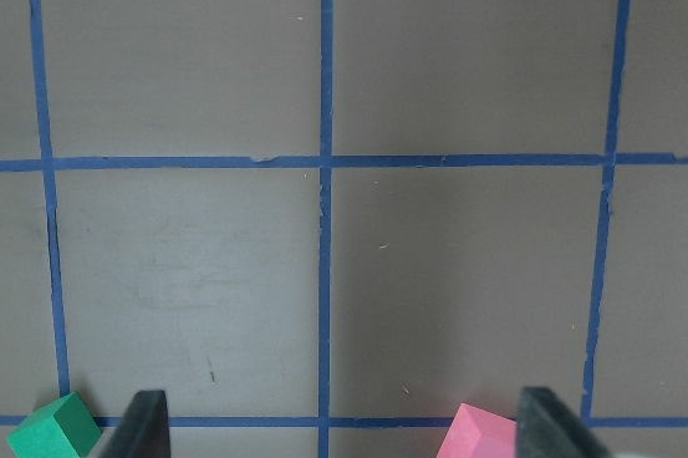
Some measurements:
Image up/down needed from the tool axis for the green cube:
down
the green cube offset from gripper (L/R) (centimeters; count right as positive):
-21.6
